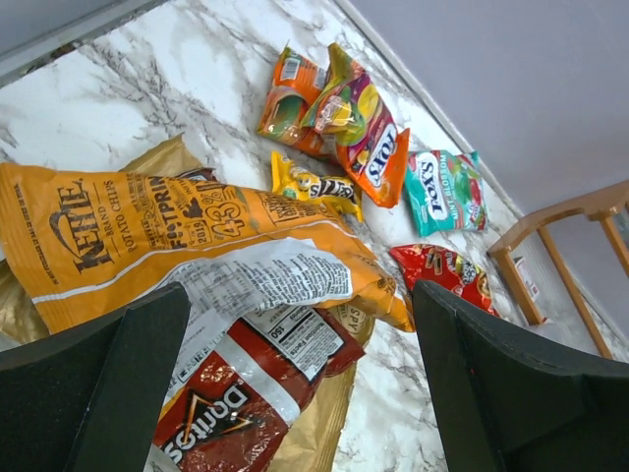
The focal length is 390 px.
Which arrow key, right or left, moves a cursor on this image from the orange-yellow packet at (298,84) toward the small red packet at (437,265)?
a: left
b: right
b: right

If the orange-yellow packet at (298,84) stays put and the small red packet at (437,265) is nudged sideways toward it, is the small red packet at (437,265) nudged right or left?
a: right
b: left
b: left

